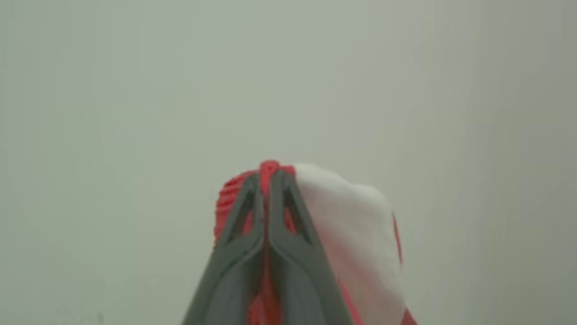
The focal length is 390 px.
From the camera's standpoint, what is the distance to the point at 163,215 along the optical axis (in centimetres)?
40.9

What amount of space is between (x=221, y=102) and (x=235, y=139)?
44mm

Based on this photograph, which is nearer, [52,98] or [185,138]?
[52,98]

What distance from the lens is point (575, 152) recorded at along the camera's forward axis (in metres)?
0.754

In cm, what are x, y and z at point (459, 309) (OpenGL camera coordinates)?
(28.1, -24.3, -65.3)

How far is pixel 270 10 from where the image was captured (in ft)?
1.447

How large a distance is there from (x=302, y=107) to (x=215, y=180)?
0.449 feet

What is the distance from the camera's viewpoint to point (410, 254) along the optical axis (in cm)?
58.8

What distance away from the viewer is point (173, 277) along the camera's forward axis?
1.377ft

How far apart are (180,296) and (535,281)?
0.669m

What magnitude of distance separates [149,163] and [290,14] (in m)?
0.232

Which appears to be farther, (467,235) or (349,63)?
(467,235)

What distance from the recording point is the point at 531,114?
0.684 meters

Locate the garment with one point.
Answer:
(357, 229)

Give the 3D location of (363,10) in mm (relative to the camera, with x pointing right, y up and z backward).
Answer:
(93, 190, -500)

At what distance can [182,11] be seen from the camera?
39.6 cm

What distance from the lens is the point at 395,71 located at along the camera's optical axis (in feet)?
1.754

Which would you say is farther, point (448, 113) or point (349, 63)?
point (448, 113)
